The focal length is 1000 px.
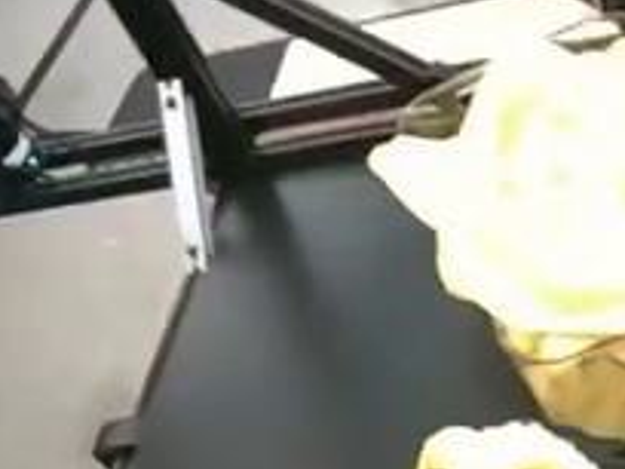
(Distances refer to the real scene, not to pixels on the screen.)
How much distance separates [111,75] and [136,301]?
103.2cm

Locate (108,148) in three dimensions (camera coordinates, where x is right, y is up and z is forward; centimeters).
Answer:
(-18.7, 7.6, 94.9)

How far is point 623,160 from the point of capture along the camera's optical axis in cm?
51.7

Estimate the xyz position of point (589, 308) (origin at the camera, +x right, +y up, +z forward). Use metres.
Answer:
(0.141, -0.037, 0.491)

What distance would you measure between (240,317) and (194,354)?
0.143 feet

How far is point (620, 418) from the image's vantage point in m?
0.520

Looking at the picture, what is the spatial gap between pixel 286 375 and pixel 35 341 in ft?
5.317

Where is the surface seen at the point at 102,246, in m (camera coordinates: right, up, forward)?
(-0.482, -0.035, 2.353)

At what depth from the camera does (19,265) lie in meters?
2.439

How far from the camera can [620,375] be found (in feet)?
1.636

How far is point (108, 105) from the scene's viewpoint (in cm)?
286.1

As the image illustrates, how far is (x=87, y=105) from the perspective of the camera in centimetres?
290.9

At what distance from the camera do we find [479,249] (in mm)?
540

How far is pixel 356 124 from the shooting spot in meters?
0.833

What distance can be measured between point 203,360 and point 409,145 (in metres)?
0.230

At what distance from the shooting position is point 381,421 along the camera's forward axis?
624 millimetres

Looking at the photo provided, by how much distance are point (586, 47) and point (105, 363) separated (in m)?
1.621
